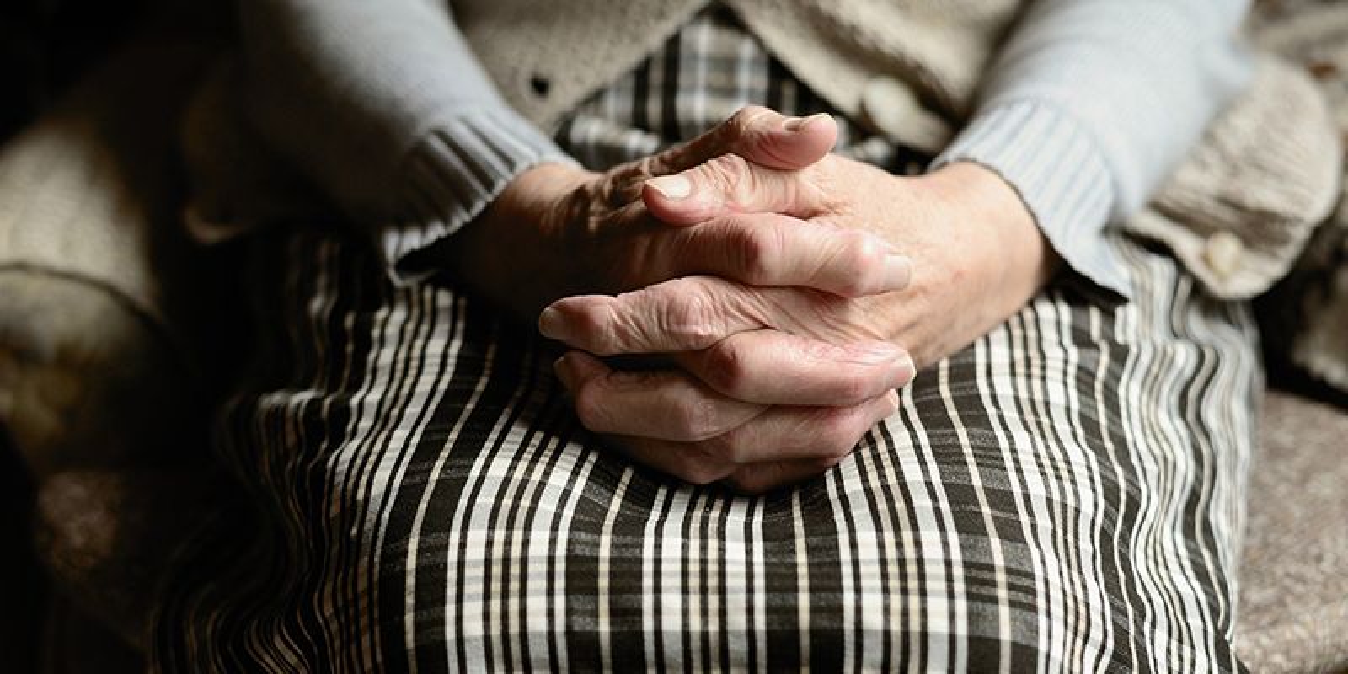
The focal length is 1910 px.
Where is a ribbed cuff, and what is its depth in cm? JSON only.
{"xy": [1050, 181], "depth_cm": 61.3}
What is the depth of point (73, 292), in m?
0.698
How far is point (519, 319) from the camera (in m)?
0.604
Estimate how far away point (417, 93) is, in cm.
63.6
